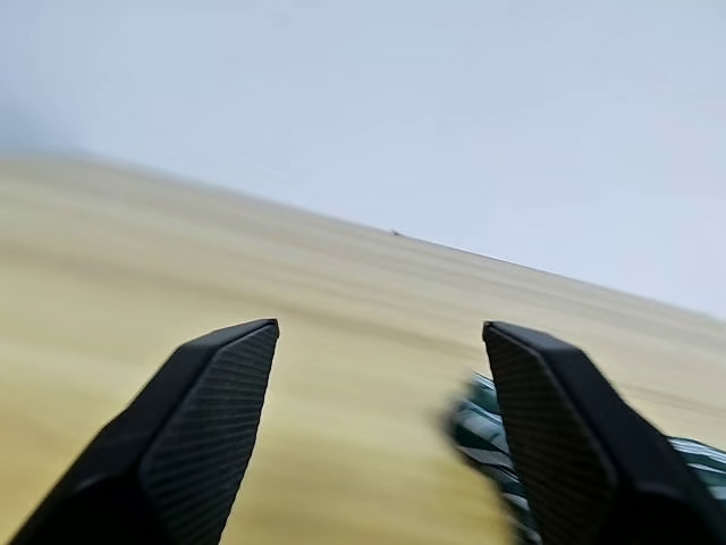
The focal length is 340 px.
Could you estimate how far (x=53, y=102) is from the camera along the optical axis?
0.640m

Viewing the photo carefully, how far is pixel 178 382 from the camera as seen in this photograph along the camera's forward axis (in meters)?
0.062

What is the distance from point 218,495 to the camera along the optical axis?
0.069m

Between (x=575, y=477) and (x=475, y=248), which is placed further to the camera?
(x=475, y=248)

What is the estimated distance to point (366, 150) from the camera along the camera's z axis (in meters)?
0.655

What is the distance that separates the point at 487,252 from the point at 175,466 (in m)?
0.745

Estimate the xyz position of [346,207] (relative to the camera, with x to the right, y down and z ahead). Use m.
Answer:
(-0.045, -0.177, 0.698)

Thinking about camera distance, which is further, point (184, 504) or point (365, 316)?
point (365, 316)

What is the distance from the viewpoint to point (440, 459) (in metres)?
0.198

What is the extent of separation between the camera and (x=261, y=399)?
0.092 m

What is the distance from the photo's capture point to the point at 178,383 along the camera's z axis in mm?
62

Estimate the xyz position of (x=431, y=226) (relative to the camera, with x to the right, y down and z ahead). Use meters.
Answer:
(0.131, -0.141, 0.710)

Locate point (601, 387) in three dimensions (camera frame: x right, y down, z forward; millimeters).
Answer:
(43, 17, 63)

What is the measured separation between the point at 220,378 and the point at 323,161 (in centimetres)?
65.7

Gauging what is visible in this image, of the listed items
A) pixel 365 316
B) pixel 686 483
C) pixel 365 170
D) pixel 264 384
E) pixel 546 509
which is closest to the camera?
pixel 686 483

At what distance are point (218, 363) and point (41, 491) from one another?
12.3cm

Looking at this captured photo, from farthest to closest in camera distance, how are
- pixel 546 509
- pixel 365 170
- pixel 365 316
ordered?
pixel 365 170
pixel 365 316
pixel 546 509

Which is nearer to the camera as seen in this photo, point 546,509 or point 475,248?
point 546,509

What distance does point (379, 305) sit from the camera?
1.266 ft

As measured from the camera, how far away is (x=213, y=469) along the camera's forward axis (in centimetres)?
6.7

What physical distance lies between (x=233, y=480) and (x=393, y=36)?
69.8 centimetres

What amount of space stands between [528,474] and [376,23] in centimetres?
70.2

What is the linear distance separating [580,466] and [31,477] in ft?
0.601
